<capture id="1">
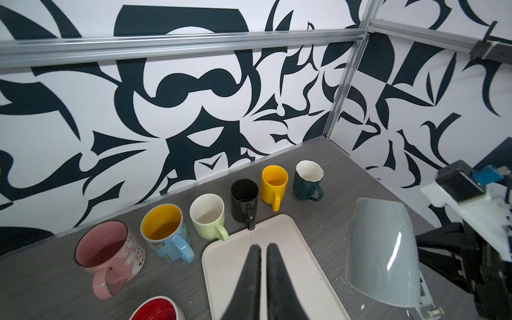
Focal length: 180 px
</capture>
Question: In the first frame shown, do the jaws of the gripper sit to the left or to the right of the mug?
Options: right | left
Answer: left

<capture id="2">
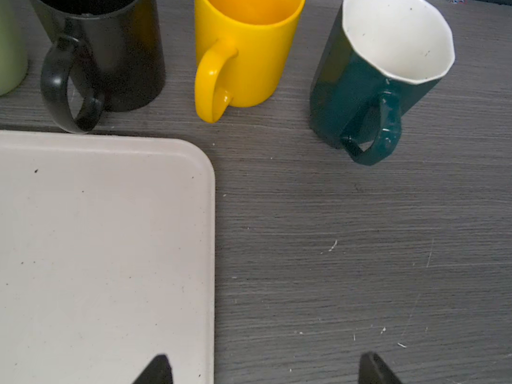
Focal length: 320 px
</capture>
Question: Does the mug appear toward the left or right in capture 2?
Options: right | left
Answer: right

